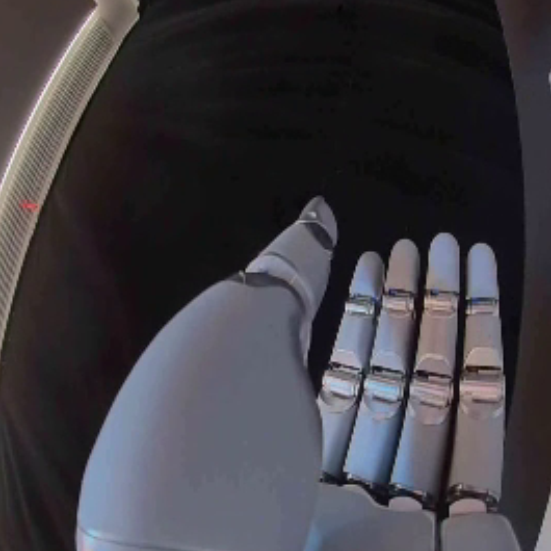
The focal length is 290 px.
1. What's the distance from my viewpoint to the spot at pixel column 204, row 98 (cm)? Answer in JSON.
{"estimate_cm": 85.4}
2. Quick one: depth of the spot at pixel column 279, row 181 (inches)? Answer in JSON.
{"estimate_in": 26.4}
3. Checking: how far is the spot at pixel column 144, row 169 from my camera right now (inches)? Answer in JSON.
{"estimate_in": 33.7}
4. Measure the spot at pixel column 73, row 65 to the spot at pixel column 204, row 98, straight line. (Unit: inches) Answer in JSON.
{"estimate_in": 38.5}
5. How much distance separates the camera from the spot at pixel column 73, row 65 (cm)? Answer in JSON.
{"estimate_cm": 113.4}
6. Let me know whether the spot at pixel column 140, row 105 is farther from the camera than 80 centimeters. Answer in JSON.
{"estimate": true}
